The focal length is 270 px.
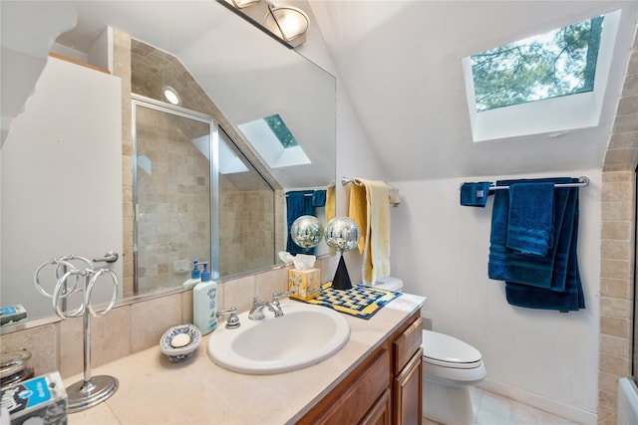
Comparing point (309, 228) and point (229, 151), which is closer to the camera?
point (229, 151)

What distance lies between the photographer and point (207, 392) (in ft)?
2.04

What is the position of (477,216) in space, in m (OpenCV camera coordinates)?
(1.10, 0.03, 1.86)

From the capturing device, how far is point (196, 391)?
624 millimetres

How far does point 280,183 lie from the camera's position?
1.37 meters

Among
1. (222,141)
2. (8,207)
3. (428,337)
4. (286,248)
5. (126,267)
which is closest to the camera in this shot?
(8,207)

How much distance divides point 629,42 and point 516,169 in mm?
742

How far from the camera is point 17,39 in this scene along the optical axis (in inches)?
13.6

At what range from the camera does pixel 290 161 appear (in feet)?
4.71

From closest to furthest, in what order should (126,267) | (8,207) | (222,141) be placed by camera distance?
(8,207) → (126,267) → (222,141)

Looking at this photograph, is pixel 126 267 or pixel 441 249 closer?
pixel 126 267

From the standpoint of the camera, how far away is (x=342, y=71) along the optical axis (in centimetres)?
167

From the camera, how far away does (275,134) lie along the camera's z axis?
1380 mm

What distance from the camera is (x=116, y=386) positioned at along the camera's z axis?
637 mm

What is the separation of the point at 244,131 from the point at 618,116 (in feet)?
5.91

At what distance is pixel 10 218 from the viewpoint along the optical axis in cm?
62

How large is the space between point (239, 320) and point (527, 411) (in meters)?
1.92

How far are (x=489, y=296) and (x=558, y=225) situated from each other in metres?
0.61

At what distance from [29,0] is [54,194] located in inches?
19.5

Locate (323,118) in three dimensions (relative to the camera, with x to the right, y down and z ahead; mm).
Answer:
(26, -554, 1579)

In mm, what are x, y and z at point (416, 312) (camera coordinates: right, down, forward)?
(443, 454, 1219)

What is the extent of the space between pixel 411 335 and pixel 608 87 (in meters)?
1.47

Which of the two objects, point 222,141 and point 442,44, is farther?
point 442,44
